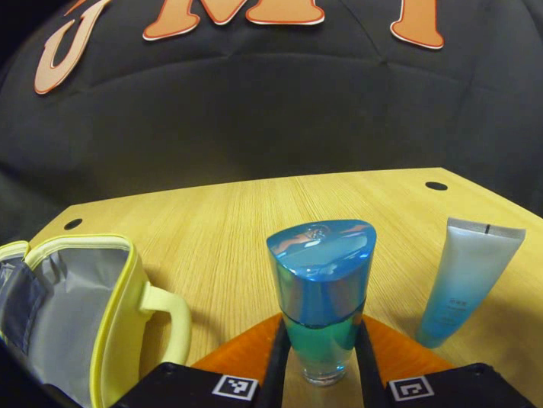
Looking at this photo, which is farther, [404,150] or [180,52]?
[404,150]

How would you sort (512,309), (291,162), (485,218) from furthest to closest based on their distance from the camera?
(291,162) → (485,218) → (512,309)

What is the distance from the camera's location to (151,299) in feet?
0.631

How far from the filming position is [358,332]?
11.0 centimetres

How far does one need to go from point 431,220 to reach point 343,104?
33.3 centimetres

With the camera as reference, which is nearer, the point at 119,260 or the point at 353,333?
the point at 353,333

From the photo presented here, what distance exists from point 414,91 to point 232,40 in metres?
0.433

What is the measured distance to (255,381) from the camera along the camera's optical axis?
0.222 ft

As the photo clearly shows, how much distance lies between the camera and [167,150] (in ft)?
1.643

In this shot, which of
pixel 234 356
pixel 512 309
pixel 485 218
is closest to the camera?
pixel 234 356

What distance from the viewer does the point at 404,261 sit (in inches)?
10.25

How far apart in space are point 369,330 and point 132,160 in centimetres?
58.2

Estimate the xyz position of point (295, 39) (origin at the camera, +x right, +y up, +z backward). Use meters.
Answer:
(0.024, 0.378, -0.388)

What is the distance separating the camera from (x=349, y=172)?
57.8cm

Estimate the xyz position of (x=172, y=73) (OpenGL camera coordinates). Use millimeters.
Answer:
(-220, 297, -405)

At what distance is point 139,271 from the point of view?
0.209 meters

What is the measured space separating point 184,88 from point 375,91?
0.414 m

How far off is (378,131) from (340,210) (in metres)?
0.279

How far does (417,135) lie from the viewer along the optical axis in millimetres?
526

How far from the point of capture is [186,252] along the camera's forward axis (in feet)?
1.081

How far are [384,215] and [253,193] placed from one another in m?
0.264

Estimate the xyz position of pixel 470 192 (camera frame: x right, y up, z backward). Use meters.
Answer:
(0.463, 0.037, -0.434)

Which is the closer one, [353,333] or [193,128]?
[353,333]
